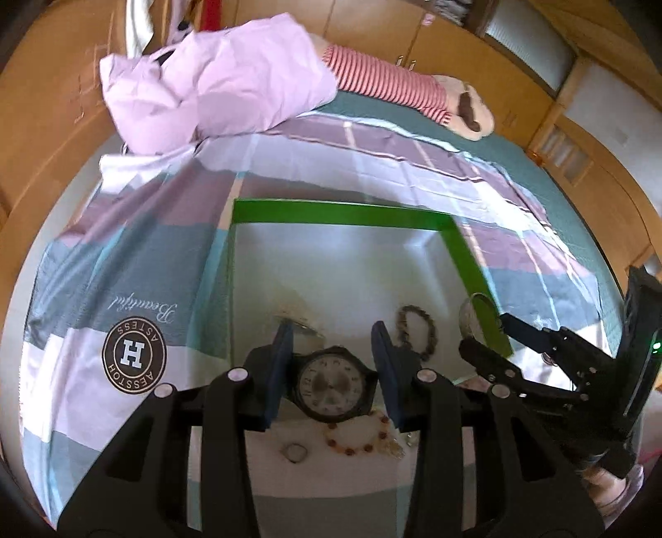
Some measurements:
Query: i need the depth for pixel (x=207, y=395)
(Unit: meters)
Result: 0.066 m
Query: Please report the distance between the lens and pixel (x=530, y=306). (Unit: meters)
Result: 0.356 m
Query: Tell me how far into the scene pixel (x=241, y=171) sits, measured from the camera. (Unit: meters)
Result: 0.363 m
Query: How far away does pixel (x=332, y=450) sit from the point where this was shot? (Unit: meters)
Result: 0.186 m
Query: Need to know the nearer one: pixel (x=372, y=443) or pixel (x=399, y=288).
Result: pixel (x=372, y=443)
